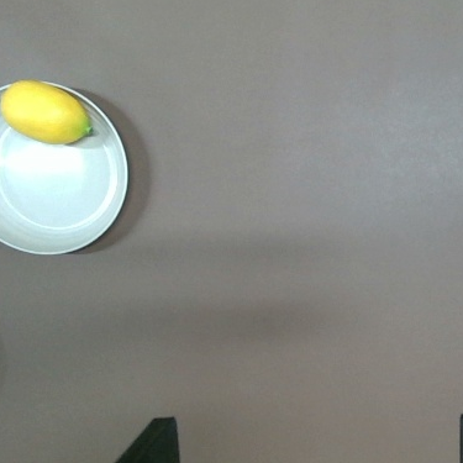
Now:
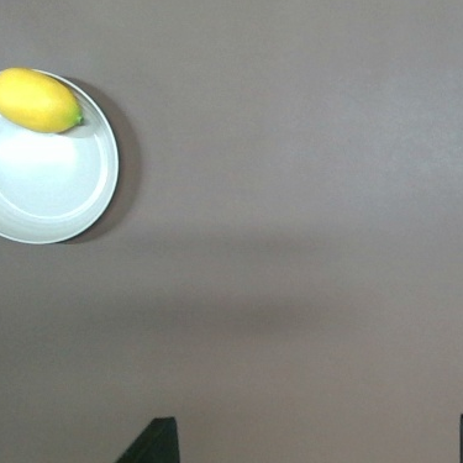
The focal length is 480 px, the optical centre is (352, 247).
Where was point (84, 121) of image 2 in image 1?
[93, 132]
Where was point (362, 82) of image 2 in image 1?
[368, 87]
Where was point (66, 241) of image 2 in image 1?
[76, 251]
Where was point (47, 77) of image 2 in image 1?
[56, 88]
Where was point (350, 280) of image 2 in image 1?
[359, 285]
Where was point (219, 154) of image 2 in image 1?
[227, 162]
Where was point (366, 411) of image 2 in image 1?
[377, 415]
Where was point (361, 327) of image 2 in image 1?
[371, 332]
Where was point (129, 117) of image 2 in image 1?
[137, 127]
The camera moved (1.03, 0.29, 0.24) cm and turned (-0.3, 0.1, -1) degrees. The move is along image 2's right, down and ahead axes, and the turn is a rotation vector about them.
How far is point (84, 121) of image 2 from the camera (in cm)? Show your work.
Same point in image 1: (93, 132)
Lens distortion: small
With the camera's turn undone = (93, 132) rotated by (0.3, -0.1, 1) degrees = (94, 125)
Parallax in x = 94 - 84 = 10 px
Pixels from centre = 94 - 352 = -258 px
Depth = (focal length * move right - pixels from centre * move ahead) / parallax = (480 * 1.03 - (-258) * 0.24) / 10 = (494.4 - (-61.92)) / 10 = 556.32 / 10 = 55.6 cm
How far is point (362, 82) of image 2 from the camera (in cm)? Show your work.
Same point in image 1: (368, 87)
Lens distortion: small
With the camera's turn undone = (368, 87) rotated by (0.3, -0.1, 1) degrees = (370, 85)
Parallax in x = 370 - 362 = 8 px, too small to triangulate
Depth: about 55.7 cm
